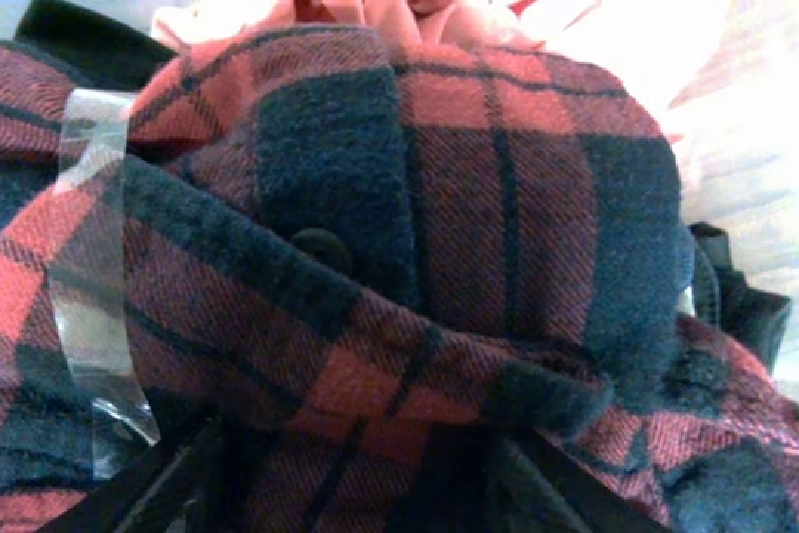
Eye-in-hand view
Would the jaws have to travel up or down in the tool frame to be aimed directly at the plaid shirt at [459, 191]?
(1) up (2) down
1
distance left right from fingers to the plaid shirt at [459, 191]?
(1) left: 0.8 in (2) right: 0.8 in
2
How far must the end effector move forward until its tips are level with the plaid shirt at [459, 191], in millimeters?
8 mm
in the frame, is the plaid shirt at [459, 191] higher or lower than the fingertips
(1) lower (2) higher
2
